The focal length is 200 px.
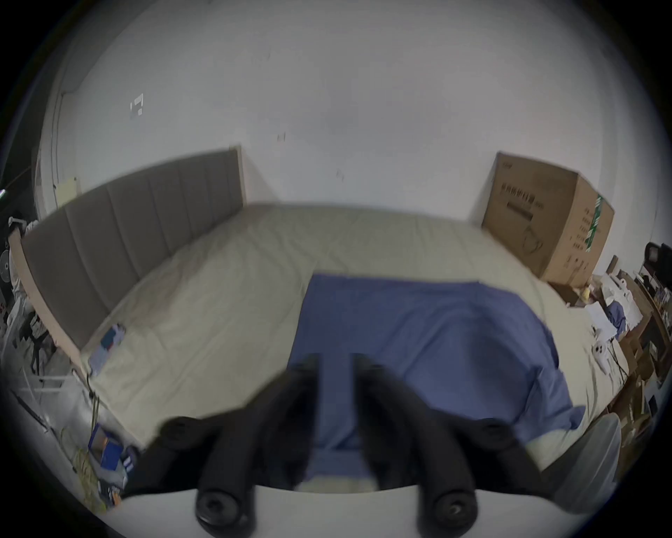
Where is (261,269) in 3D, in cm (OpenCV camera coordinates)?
(-20.6, -0.1, 52.8)

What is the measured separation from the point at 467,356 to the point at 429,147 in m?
1.034

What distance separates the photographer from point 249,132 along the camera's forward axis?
0.903 m

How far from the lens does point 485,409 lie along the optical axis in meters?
0.216

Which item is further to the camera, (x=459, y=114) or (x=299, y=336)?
(x=459, y=114)

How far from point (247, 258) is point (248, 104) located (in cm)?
96.5

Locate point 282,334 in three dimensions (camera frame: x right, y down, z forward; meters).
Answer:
(-0.101, 0.122, 0.353)

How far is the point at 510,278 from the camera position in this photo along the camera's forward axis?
0.545 meters

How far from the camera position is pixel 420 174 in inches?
38.08

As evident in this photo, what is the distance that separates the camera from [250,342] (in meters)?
0.332

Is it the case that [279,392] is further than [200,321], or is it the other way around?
[200,321]

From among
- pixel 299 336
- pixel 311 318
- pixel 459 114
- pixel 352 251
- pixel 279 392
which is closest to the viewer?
pixel 279 392

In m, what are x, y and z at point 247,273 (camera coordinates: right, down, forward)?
(-0.242, 0.010, 0.510)

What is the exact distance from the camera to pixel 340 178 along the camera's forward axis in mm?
1034

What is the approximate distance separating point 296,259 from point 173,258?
0.475 m

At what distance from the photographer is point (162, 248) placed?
536 millimetres

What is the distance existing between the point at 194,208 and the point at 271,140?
0.584 metres

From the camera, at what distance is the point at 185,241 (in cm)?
65.4

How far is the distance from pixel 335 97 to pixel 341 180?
0.474m

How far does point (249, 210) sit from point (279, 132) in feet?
1.553

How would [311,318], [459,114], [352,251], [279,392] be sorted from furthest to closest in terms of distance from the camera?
1. [459,114]
2. [352,251]
3. [311,318]
4. [279,392]

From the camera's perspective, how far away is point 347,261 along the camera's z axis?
22.85 inches
